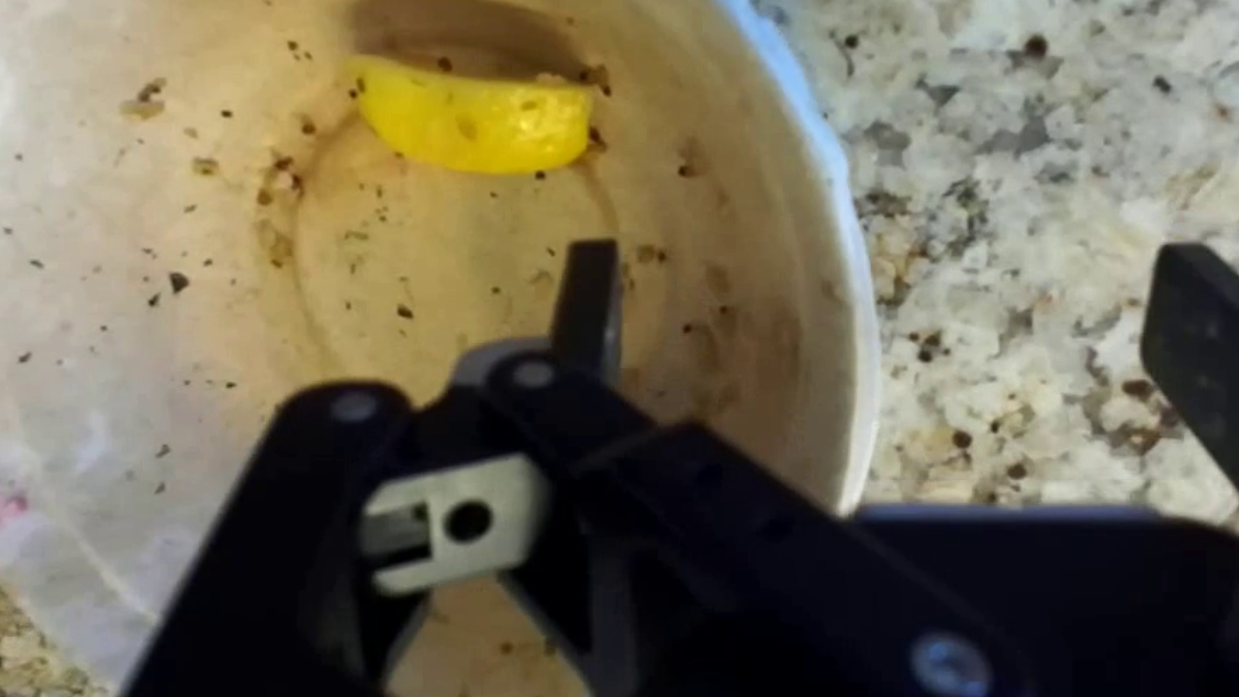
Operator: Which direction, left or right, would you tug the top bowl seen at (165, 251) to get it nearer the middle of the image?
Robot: Right
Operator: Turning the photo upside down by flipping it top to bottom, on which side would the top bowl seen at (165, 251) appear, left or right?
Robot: Left
